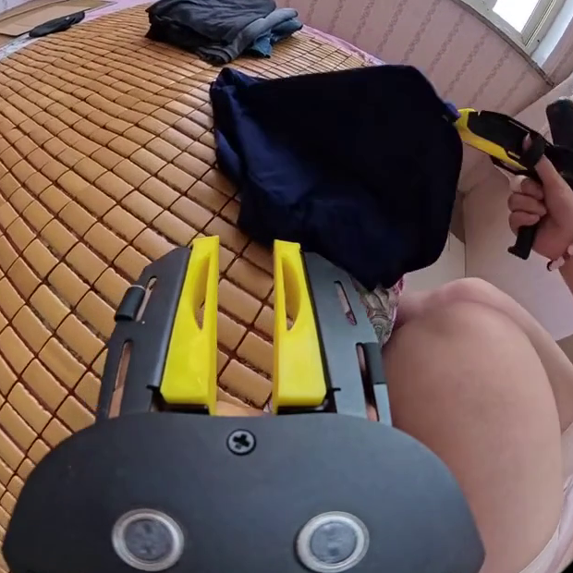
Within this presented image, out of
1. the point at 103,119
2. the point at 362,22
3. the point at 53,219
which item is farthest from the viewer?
the point at 362,22

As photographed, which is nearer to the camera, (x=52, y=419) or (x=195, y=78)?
(x=52, y=419)

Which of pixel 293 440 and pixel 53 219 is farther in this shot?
pixel 53 219

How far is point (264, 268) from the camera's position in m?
0.234

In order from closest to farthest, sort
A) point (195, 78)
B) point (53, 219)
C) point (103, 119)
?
point (53, 219) < point (103, 119) < point (195, 78)

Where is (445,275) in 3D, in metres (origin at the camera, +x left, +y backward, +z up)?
(-0.768, -1.142, 0.023)

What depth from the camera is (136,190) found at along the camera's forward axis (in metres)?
0.217

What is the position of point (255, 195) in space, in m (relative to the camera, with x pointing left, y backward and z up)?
(0.027, -0.224, 0.082)

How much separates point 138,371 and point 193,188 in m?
0.220

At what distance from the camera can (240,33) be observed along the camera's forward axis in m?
0.337

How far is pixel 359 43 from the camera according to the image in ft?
3.051

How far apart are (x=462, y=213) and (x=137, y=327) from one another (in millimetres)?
1805

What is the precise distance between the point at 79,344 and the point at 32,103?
40.2 cm

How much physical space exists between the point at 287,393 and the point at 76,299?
19.7cm

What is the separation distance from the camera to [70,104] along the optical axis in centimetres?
22.5

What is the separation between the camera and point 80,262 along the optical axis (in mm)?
178

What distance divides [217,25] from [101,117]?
32.5 cm

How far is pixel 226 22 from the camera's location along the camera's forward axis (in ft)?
1.074

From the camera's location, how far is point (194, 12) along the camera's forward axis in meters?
0.307

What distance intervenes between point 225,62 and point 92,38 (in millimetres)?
365

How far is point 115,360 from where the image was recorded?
66 mm

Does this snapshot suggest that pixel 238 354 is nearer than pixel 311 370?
No

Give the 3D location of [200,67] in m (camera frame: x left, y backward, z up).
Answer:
(0.145, -0.333, 0.384)
